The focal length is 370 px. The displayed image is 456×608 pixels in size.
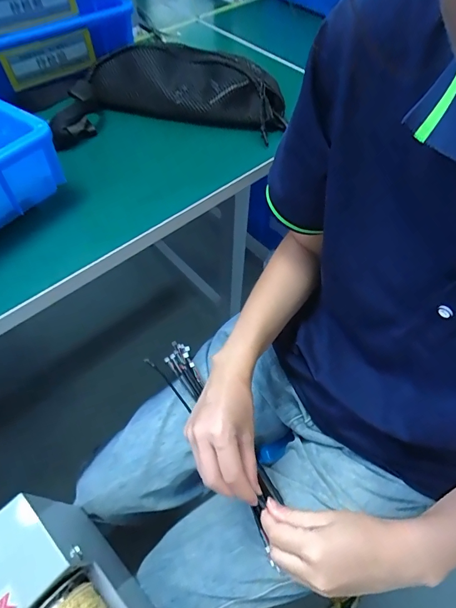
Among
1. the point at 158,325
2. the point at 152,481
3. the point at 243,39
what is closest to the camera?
the point at 152,481

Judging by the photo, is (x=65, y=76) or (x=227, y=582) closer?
(x=227, y=582)

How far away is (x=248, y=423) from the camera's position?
34.1cm

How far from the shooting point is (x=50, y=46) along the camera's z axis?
51.4cm

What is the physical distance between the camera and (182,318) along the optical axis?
1073mm

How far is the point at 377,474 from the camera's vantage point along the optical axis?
42.2 cm

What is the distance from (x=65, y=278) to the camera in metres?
0.348

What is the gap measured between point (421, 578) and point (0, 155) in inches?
19.36

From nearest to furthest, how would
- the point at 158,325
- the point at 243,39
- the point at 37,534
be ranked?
the point at 37,534
the point at 243,39
the point at 158,325

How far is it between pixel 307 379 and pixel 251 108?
0.351m

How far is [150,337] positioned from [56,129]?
0.667m

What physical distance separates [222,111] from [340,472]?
47.2 cm

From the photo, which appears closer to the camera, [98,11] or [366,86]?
[366,86]

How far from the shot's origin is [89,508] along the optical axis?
1.645 feet

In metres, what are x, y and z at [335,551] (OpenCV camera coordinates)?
(0.082, 0.188, 0.277)

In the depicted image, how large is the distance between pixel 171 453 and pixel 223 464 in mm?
203

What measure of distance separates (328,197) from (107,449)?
0.431 metres

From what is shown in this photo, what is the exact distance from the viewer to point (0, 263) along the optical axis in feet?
1.171

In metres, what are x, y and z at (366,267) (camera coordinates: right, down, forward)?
(0.123, -0.033, 0.325)

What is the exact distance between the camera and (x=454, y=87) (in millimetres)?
205

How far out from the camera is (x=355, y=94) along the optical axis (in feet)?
0.822

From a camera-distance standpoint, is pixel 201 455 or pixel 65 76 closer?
pixel 201 455

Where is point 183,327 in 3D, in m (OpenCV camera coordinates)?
(-0.131, 0.067, 1.065)
